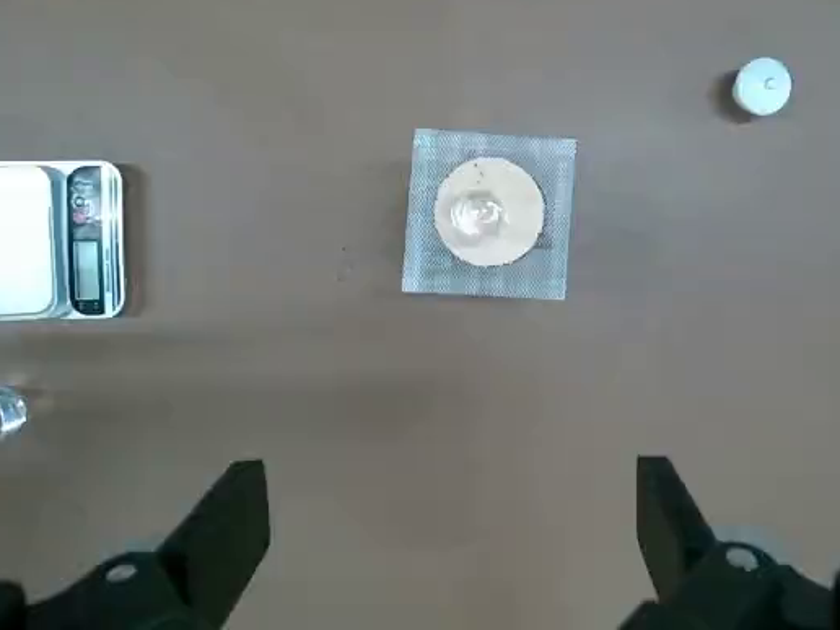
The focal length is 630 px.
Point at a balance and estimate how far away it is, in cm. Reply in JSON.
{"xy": [46, 231], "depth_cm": 57.5}
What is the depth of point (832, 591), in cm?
9.8
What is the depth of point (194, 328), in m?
0.61
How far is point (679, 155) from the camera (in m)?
0.61
